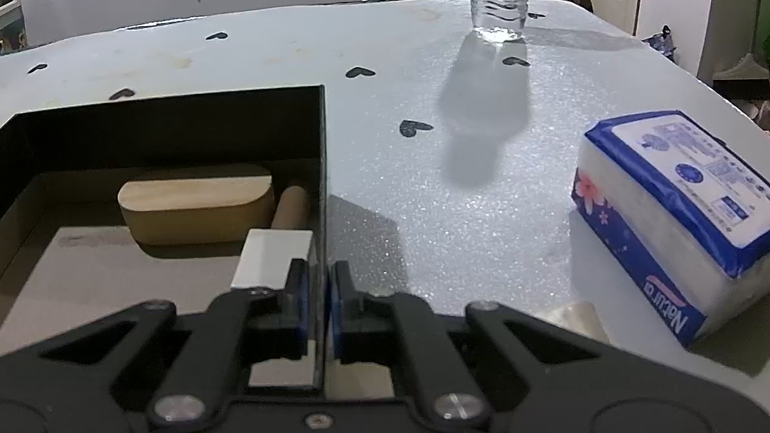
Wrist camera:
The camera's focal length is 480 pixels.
To push the blue tissue pack aside, should the gripper travel along the left or right part of the frame? right
If a tracker's offset is estimated x minus true x (rightward positive), and it put the estimate on the wooden oval block @ [198, 212] when the truth was the blue tissue pack, is the offset positive or negative? negative
Which side, right or left, should the arm veer to deliberately nudge the black open box @ [122, 119]? left
Would pulling the wooden oval block @ [198, 212] to the left bring it closer to the centre of the photo? no
